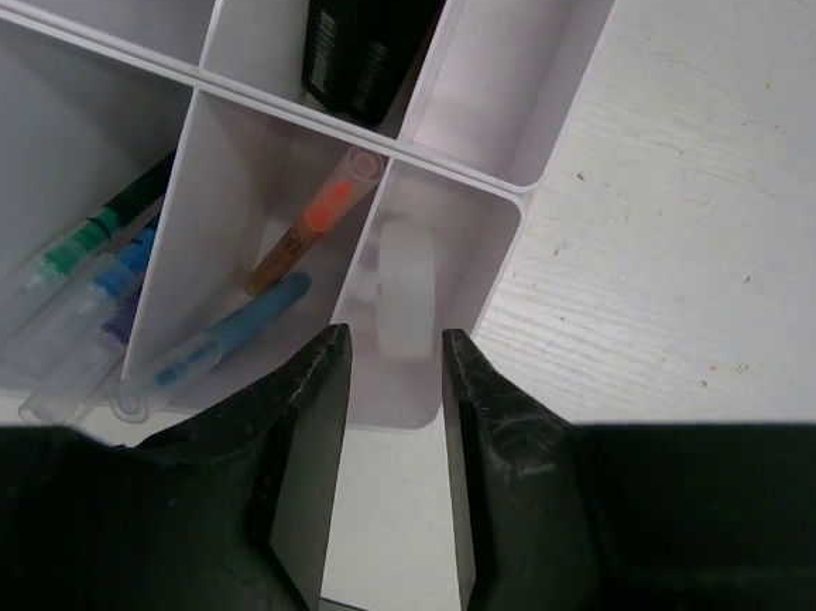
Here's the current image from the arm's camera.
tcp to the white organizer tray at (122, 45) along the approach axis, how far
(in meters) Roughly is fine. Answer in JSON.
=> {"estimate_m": 0.04}
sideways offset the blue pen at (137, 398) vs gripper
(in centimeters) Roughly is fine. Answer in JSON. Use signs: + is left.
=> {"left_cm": 7}
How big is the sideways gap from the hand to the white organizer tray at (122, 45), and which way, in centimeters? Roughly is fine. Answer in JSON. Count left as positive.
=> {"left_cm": 6}
